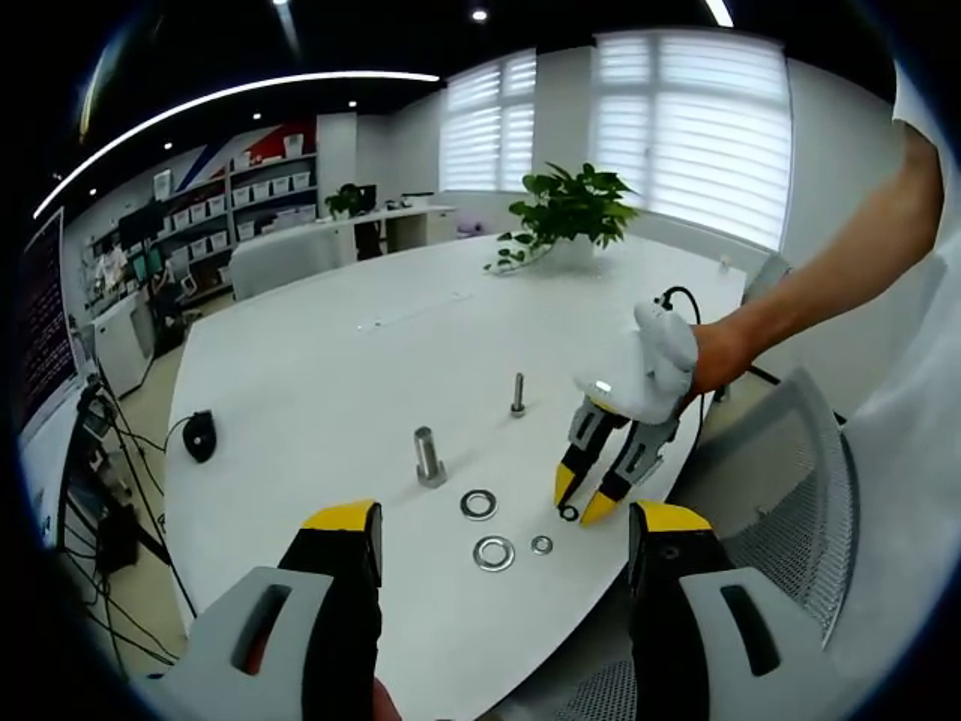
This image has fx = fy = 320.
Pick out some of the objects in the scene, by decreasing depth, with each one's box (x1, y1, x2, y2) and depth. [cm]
white storage box: [272, 176, 291, 195], 301.9 cm
white storage box: [284, 134, 303, 158], 288.5 cm
green potted plant: [324, 183, 362, 218], 250.2 cm
green potted plant: [485, 164, 638, 270], 89.4 cm
small metal bolt: [414, 427, 447, 488], 29.7 cm

